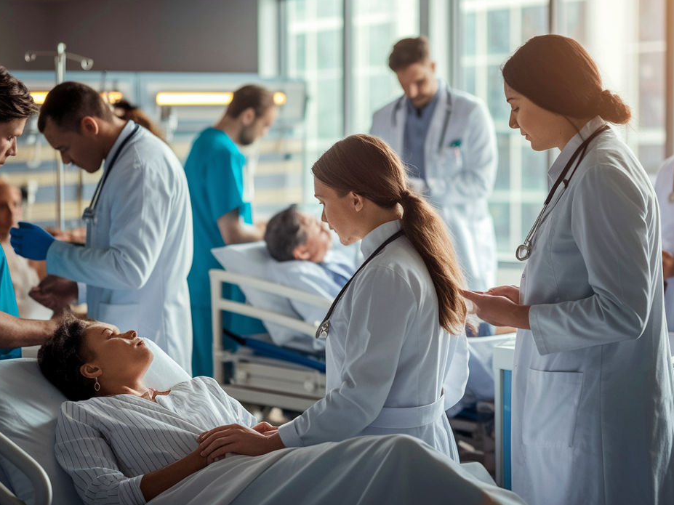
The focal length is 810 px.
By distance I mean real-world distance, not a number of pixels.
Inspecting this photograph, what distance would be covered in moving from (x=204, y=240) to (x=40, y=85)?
5.30 feet

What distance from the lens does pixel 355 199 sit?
1754 millimetres

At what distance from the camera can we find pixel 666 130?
4462mm

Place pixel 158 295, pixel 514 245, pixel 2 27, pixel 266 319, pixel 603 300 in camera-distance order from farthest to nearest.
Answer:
1. pixel 2 27
2. pixel 514 245
3. pixel 266 319
4. pixel 158 295
5. pixel 603 300

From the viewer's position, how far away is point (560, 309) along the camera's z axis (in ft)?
5.42

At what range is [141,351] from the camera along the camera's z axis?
2149mm

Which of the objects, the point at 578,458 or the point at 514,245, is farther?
the point at 514,245

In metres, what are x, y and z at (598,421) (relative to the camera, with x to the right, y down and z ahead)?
(0.55, 0.35, 1.69)

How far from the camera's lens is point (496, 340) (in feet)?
9.57

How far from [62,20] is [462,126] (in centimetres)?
524

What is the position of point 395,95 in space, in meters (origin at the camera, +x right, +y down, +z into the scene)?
(0.43, -1.14, 5.90)

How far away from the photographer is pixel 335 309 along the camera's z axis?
1751mm

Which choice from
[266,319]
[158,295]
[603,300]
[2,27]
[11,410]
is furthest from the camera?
[2,27]

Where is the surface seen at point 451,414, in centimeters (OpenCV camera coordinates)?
(43, 61, 304)

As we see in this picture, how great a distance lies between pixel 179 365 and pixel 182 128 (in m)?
2.84

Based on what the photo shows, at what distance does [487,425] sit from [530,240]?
136 centimetres

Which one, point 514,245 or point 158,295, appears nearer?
point 158,295

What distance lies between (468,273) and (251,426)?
2.04 metres

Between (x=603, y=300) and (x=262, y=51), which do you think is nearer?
(x=603, y=300)

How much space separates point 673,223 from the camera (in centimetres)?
295

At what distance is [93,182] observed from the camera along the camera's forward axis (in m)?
4.84

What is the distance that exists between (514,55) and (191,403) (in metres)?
1.18

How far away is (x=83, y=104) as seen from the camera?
8.30 ft
